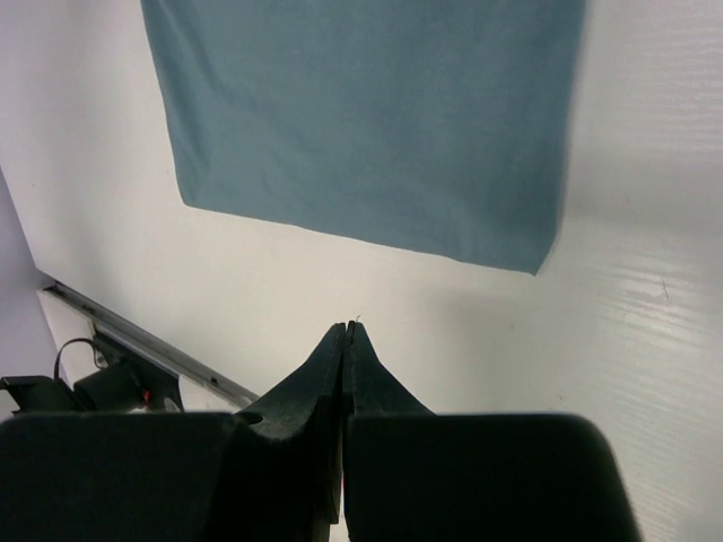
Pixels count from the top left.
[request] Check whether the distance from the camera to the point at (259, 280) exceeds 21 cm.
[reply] Yep.
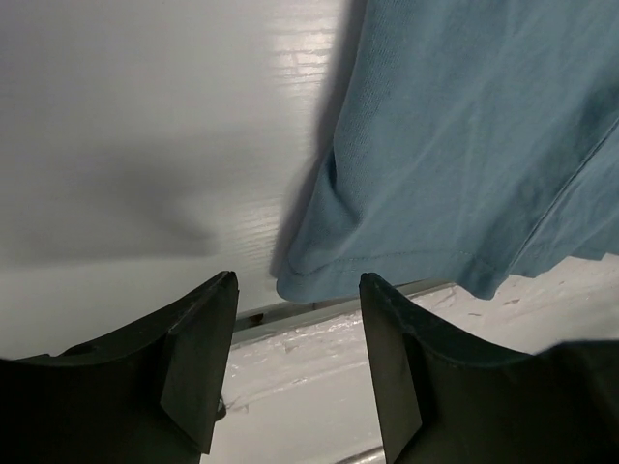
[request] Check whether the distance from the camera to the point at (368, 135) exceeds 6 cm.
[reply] Yep.
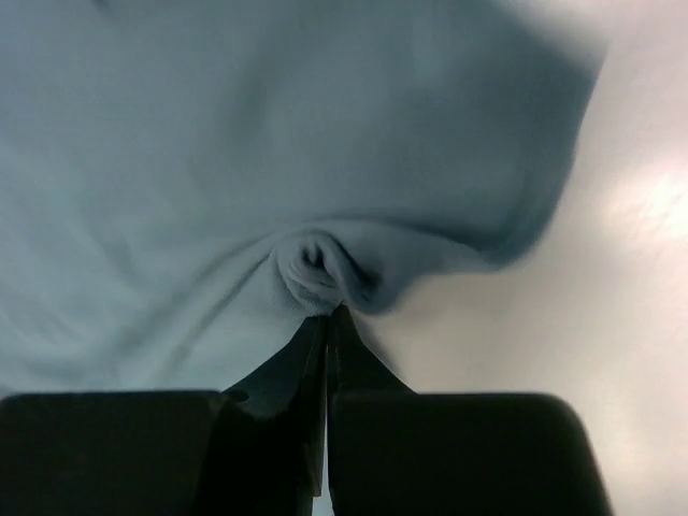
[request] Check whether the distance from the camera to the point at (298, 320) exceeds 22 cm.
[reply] Nope.
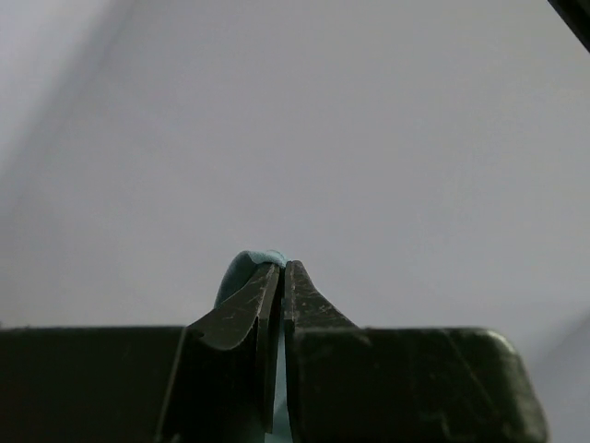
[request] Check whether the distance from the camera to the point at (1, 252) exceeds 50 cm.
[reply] Yep.
